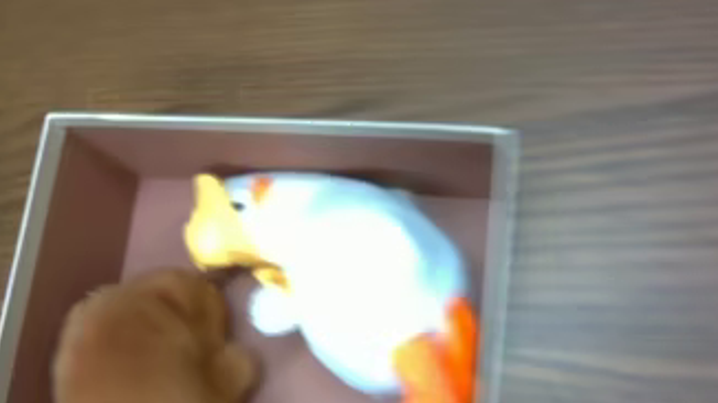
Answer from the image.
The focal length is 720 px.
<question>what depth is pixel (650, 243) at</question>
<answer>around 13.1 in</answer>
<question>What is the depth value of pixel (569, 36)?</question>
<answer>around 14.4 in</answer>
<question>Along the viewing direction, how far away is pixel (25, 47)?</question>
<answer>around 16.5 in</answer>
<question>Depth to pixel (234, 139), please.</question>
<answer>around 11.7 in</answer>
<question>Can you tell how far pixel (287, 258) is from the camera?</question>
<answer>around 11.3 in</answer>
